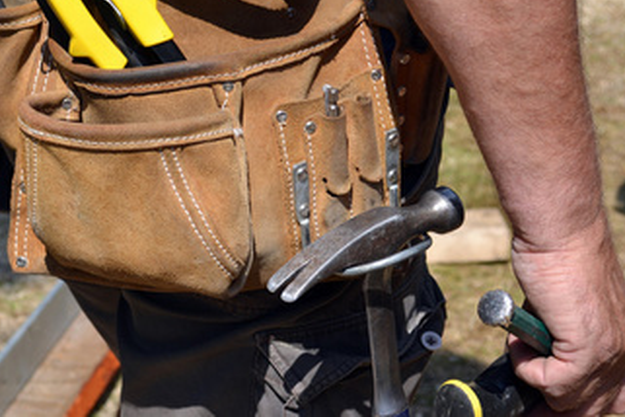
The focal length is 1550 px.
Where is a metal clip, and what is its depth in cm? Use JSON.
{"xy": [302, 201], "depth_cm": 97.3}
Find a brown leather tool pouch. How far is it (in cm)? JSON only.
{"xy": [217, 135], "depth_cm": 93.6}
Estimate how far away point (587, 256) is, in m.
0.94
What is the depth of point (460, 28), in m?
0.91
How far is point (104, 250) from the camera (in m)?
0.97
